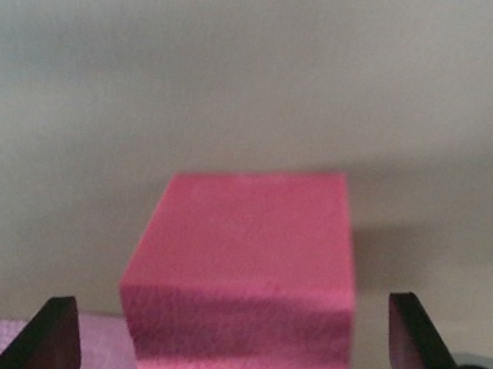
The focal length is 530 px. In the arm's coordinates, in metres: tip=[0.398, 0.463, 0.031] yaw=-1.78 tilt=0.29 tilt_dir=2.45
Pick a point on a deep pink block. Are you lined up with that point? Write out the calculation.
Deep pink block: at (237, 282)
Where the gripper would land: (235, 302)
Gap right in the picture ≈ 0.006 m
Gap up in the picture ≈ 0.027 m
Picture right, in the arm's axes = (cos(yaw), sin(yaw)) = (cos(-1.78), sin(-1.78)) = (-0.208, -0.978)
Picture up, in the arm's axes = (-sin(yaw), cos(yaw)) = (0.978, -0.208)
Move = gap right × picture right + gap up × picture up = 0.006 × (-0.208, -0.978) + 0.027 × (0.978, -0.208) = (0.025, -0.011) m
Target = tip + move = (0.398, 0.463) + (0.025, -0.011) = (0.423, 0.452) m
Length of the move = √(0.025² + (-0.011)²) = 0.027 m
Lined up (within 0.02 m)? 0.027 ≥ 0.02, so no
